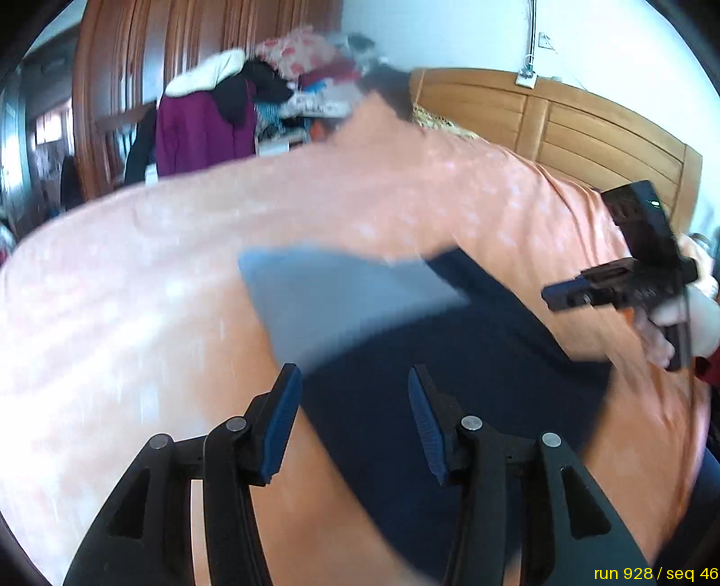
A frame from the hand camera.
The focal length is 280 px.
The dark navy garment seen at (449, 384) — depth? 195 millimeters
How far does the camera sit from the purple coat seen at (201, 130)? 913 millimeters
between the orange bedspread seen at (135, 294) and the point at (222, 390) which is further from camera the orange bedspread seen at (135, 294)
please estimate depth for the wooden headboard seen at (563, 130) 665 millimeters
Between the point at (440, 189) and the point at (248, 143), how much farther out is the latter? 467 millimeters
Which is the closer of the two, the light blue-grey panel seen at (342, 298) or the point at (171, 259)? the light blue-grey panel seen at (342, 298)
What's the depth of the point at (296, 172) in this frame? 726 millimeters
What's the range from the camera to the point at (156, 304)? 266 millimeters
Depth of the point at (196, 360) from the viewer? 228 millimeters
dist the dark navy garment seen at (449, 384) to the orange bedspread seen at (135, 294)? 370 millimeters
